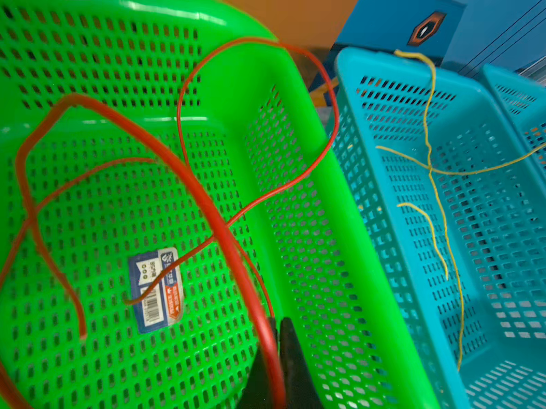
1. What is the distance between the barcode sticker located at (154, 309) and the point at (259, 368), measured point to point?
~141 mm
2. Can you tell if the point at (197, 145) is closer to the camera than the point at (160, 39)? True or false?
False
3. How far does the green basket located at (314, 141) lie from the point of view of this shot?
~170 mm
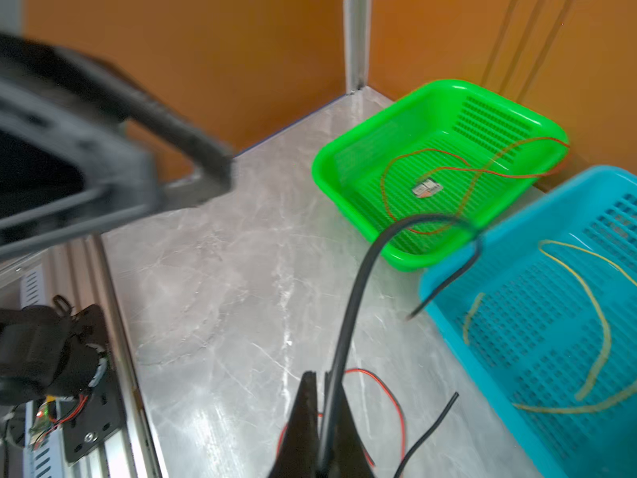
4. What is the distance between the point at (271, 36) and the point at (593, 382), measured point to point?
~763 mm
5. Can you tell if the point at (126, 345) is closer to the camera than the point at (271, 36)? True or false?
True
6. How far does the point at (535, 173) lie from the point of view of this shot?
~389 mm
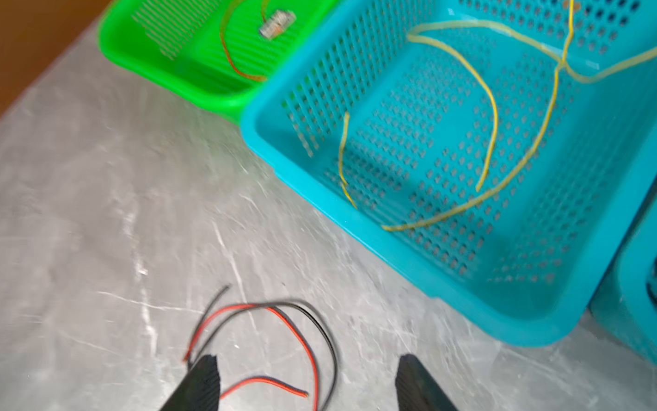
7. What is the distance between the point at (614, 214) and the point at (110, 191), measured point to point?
~493 mm
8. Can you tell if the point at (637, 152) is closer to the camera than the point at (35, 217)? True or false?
True
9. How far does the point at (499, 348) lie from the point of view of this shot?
~272 mm
